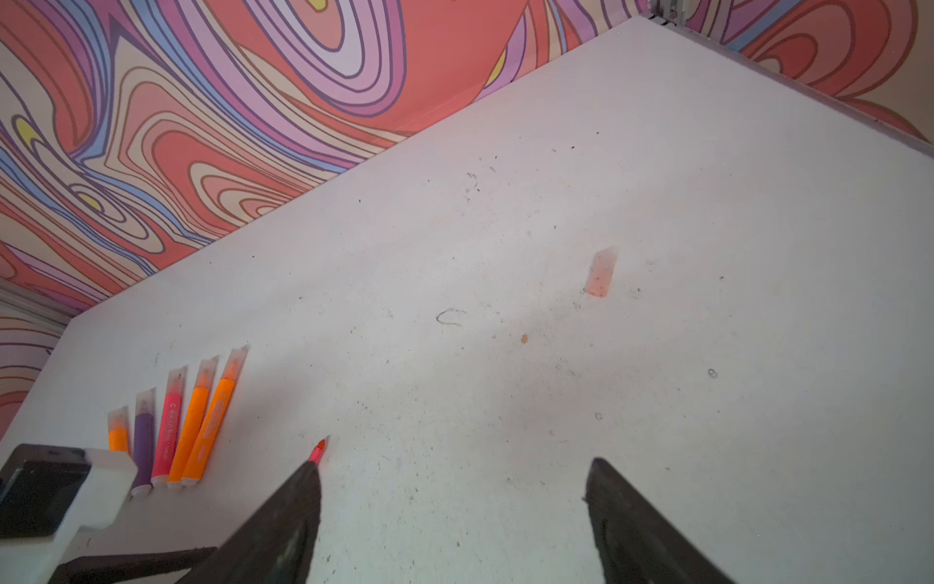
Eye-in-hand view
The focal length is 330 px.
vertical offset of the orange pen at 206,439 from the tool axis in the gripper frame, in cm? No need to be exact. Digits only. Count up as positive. -19
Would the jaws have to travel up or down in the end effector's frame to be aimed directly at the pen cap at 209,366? down
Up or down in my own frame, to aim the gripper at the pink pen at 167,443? down
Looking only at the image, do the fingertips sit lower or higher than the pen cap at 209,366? lower
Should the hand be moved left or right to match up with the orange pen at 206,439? left
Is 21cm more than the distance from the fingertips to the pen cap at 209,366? no
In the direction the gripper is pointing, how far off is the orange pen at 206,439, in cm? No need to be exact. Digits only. 18
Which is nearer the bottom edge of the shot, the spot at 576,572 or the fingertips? the spot at 576,572
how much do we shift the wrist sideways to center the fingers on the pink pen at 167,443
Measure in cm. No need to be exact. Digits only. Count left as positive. 30
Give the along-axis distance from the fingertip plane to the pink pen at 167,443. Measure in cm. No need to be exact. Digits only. 19
